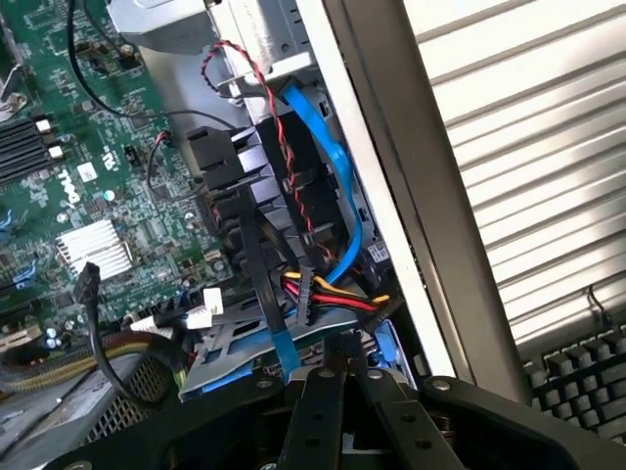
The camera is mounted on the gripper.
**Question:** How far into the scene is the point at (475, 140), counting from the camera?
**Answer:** Around 14.2 in.

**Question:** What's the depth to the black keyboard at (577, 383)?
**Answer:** Looks like 13.9 in.

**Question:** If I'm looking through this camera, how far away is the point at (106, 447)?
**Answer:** 3.0 in or so.

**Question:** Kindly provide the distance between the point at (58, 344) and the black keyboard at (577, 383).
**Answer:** It comes to 18.0 in.

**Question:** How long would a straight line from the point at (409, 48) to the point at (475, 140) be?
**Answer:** approx 8.6 in

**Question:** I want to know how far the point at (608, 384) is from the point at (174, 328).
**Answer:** Around 15.3 in.

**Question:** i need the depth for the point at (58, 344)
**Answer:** Somewhere near 12.2 in.

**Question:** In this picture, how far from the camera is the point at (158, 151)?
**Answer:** Roughly 12.2 in.

